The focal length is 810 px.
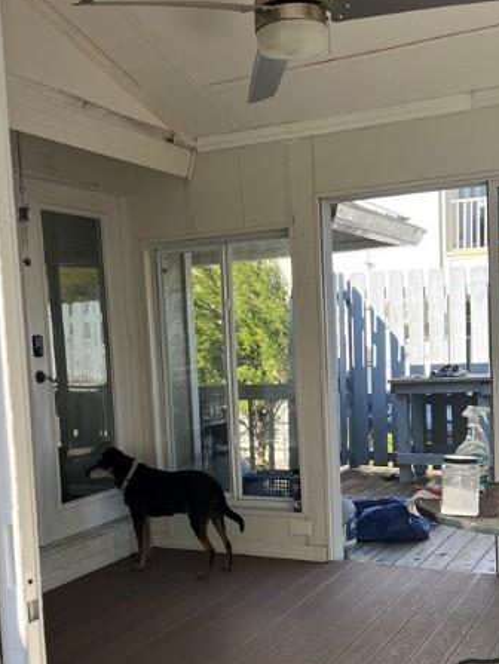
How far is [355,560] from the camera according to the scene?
15.9 ft

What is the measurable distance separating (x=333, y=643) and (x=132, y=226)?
120 inches

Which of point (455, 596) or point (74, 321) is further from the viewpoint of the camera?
point (74, 321)

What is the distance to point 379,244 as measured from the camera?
7889mm

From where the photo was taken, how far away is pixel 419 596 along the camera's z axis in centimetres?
413

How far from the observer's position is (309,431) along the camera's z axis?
4847mm

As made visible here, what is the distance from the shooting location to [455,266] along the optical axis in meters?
7.86

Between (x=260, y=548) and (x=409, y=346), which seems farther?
(x=409, y=346)

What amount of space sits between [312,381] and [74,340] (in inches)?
58.0

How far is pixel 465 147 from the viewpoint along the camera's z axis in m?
4.46

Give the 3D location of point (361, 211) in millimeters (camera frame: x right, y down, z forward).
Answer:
(902, -957, 6667)

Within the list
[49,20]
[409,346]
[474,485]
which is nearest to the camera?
[474,485]

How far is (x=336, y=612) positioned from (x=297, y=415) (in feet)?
4.47

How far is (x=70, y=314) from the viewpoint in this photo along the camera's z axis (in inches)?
195

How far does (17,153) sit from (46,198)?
0.35m

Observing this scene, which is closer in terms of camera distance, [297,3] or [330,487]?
[297,3]

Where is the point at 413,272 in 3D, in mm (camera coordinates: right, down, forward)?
(1566, -556, 7852)

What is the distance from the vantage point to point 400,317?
26.1 feet

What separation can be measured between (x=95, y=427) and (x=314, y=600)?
1832 mm

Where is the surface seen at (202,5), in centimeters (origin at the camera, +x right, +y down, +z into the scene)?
(-15, -100, 262)

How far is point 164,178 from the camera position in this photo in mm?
5279

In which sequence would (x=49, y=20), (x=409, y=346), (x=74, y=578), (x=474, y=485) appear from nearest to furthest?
(x=474, y=485), (x=49, y=20), (x=74, y=578), (x=409, y=346)

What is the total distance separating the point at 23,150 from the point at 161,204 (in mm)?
1006
